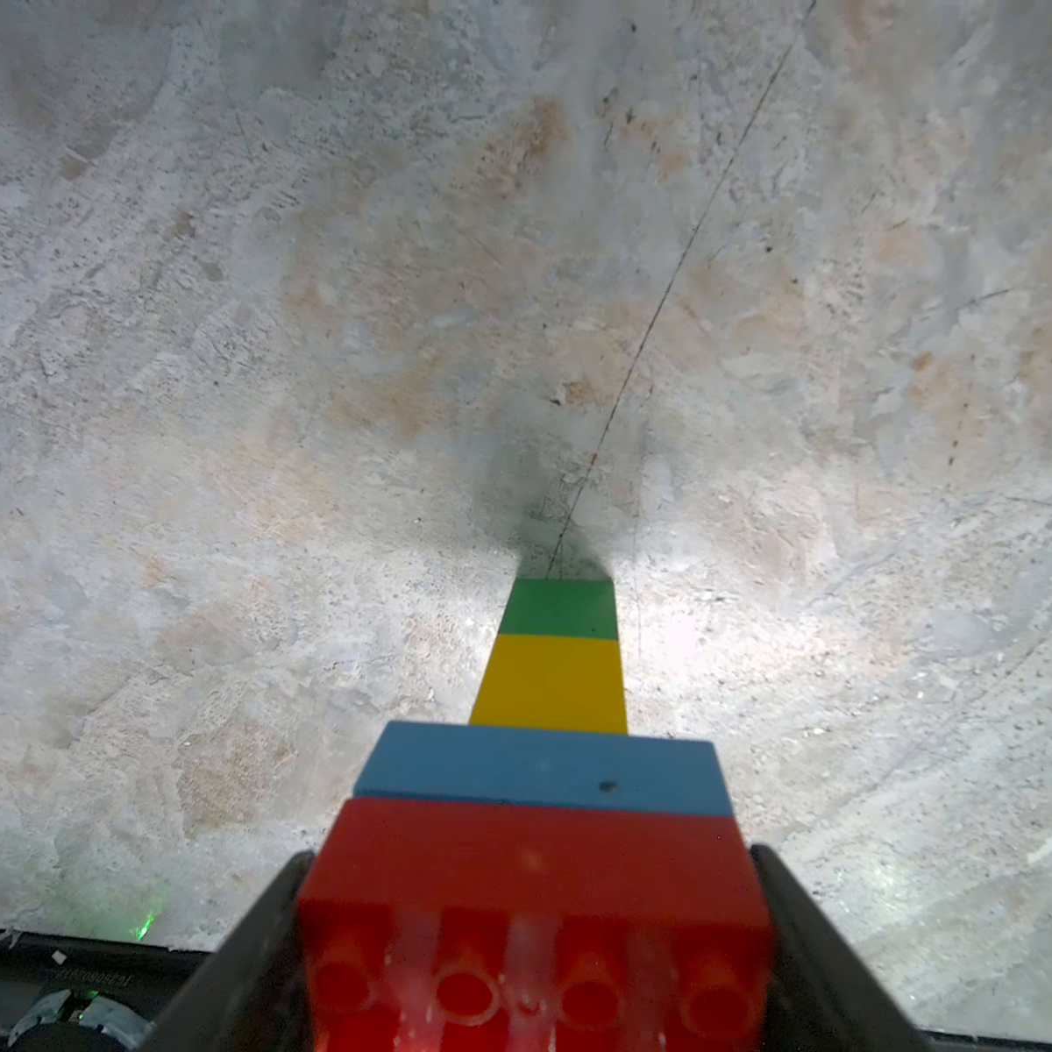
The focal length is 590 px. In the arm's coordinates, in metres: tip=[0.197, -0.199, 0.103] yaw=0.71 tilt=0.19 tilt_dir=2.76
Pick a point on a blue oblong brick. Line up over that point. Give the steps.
Blue oblong brick: pixel (434, 761)
Where the gripper would land: (533, 872)
Offset right in the image ≈ -0.019 m
Offset up in the image ≈ 0.011 m
Image right, in the arm's axes = (cos(yaw), sin(yaw)) = (cos(0.71), sin(0.71)) = (0.758, 0.652)
Image up, in the arm's axes = (-sin(yaw), cos(yaw)) = (-0.652, 0.758)
Move = offset right × image right + offset up × image up = -0.019 × (0.758, 0.652) + 0.011 × (-0.652, 0.758) = (-0.022, -0.004) m
Target = tip + move = (0.197, -0.199) + (-0.022, -0.004) = (0.175, -0.203) m
Length of the move = √((-0.022)² + (-0.004)²) = 0.022 m
Lined up already (within 0.02 m)? 0.022 ≥ 0.02, so no
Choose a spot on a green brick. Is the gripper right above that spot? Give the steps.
Green brick: pixel (551, 607)
Where the gripper would land: (533, 872)
Offset right in the image ≈ -0.001 m
Offset up in the image ≈ 0.009 m
Image right, in the arm's axes = (cos(yaw), sin(yaw)) = (cos(0.71), sin(0.71)) = (0.758, 0.652)
Image up, in the arm's axes = (-sin(yaw), cos(yaw)) = (-0.652, 0.758)
Move = offset right × image right + offset up × image up = -0.001 × (0.758, 0.652) + 0.009 × (-0.652, 0.758) = (-0.007, 0.006) m
Target = tip + move = (0.197, -0.199) + (-0.007, 0.006) = (0.190, -0.193) m
Length of the move = √((-0.007)² + 0.006²) = 0.009 m
Lined up (within 0.02 m)? 0.009 < 0.02, so yes
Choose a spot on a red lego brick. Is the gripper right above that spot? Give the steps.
Red lego brick: pixel (499, 926)
Where the gripper would land: (533, 872)
Offset right in the image ≈ -0.003 m
Offset up in the image ≈ 0.009 m, ignoring height (the point only appears below the landing spot because of the viewpoint)
Image right, in the arm's axes = (cos(yaw), sin(yaw)) = (cos(0.71), sin(0.71)) = (0.758, 0.652)
Image up, in the arm's axes = (-sin(yaw), cos(yaw)) = (-0.652, 0.758)
Move = offset right × image right + offset up × image up = -0.003 × (0.758, 0.652) + 0.009 × (-0.652, 0.758) = (-0.008, 0.005) m
Target = tip + move = (0.197, -0.199) + (-0.008, 0.005) = (0.189, -0.194) m
Length of the move = √((-0.008)² + 0.005²) = 0.009 m
Lined up (within 0.02 m)? 0.009 < 0.02, so yes
